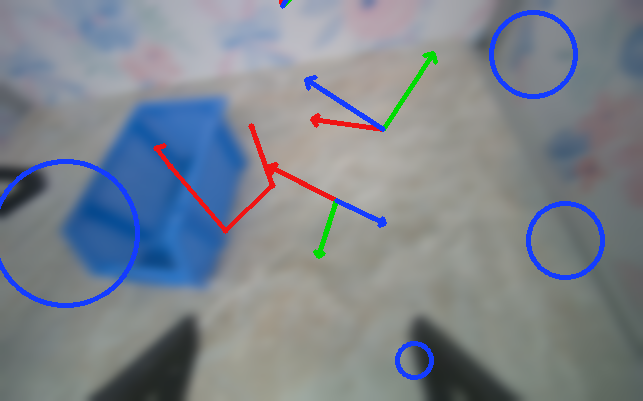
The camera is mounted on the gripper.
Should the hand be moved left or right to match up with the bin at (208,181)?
Easy: left.
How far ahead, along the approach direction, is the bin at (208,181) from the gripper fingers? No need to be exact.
About 22 cm, forward only.
